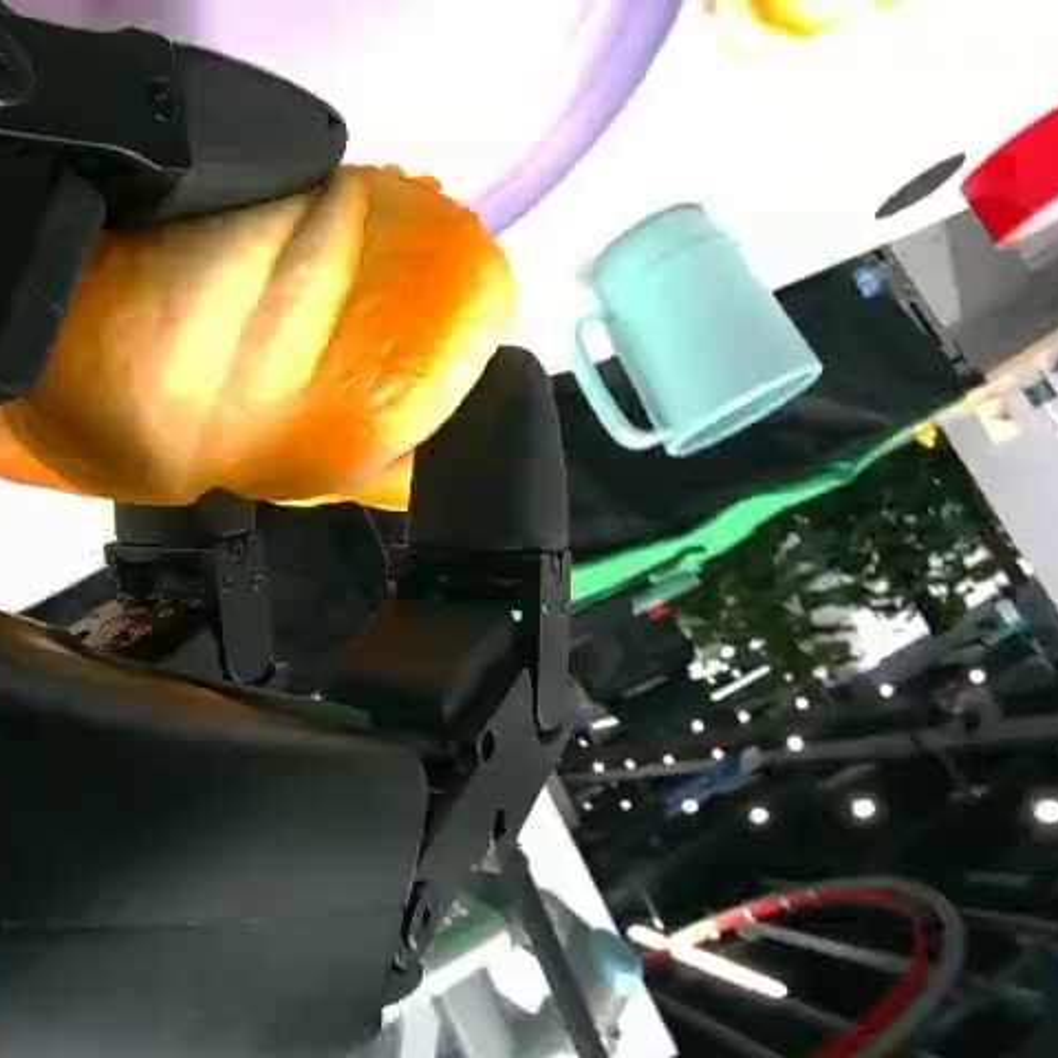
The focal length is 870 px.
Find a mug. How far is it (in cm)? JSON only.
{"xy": [710, 351], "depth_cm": 38.1}
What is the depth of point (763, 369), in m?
0.379
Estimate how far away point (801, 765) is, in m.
4.905
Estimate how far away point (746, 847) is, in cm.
485.2
